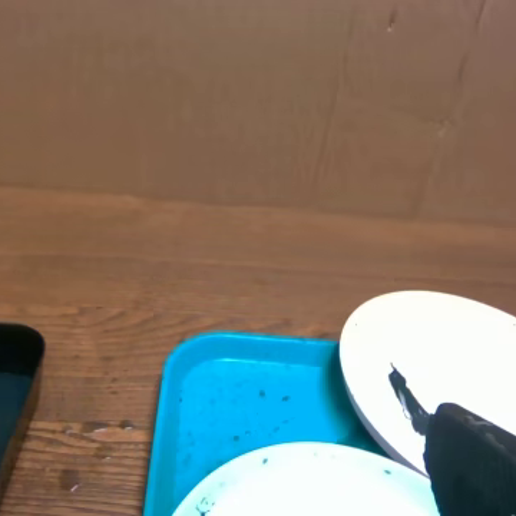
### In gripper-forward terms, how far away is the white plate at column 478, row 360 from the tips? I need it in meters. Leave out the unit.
0.215

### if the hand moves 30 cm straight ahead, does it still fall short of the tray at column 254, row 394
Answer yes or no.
No.

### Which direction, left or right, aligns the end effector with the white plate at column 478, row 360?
right

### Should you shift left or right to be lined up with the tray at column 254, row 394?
right

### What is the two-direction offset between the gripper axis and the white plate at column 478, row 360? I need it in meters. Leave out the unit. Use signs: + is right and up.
(0.213, -0.154)

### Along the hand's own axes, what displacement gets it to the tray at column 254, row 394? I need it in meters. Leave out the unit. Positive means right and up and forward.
(0.037, -0.155, 0.179)

